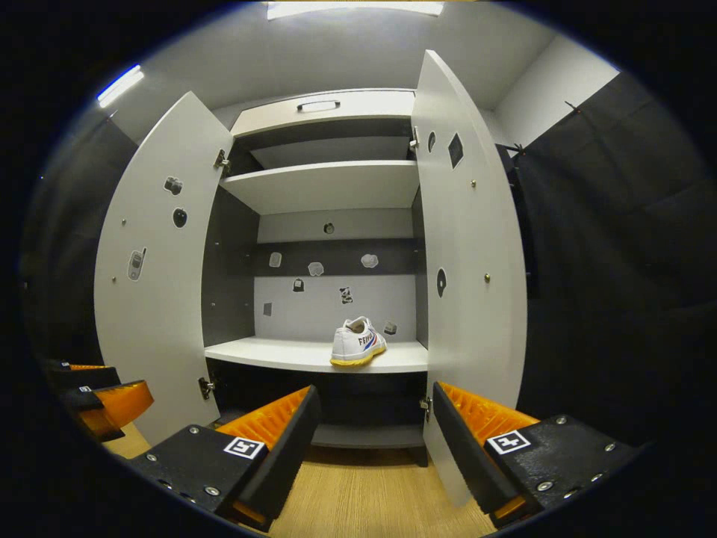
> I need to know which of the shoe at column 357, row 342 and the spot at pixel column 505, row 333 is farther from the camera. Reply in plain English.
Comparing how far the shoe at column 357, row 342 and the spot at pixel column 505, row 333 are from the camera, the farther is the shoe at column 357, row 342.
